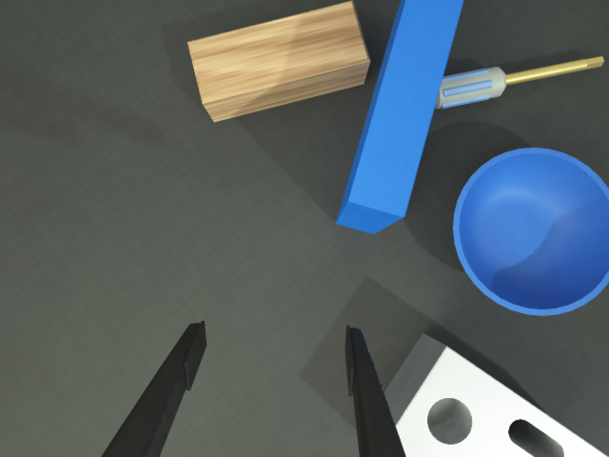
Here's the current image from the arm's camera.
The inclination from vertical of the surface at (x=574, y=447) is 90 degrees.
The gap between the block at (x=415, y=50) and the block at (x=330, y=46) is 7 mm.
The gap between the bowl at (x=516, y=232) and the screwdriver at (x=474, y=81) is 38 mm.
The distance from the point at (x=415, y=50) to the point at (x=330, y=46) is 63 mm.
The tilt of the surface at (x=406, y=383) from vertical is 0 degrees.
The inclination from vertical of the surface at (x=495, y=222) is 90 degrees.
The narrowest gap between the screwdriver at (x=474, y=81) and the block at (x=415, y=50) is 5 mm.
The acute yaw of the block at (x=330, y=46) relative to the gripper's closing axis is 16 degrees.
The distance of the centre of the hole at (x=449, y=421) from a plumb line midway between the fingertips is 87 mm.
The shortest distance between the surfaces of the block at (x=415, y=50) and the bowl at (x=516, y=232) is 32 mm.
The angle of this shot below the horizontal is 84 degrees.
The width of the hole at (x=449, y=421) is 20 mm.
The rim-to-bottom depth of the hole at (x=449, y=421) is 24 mm.
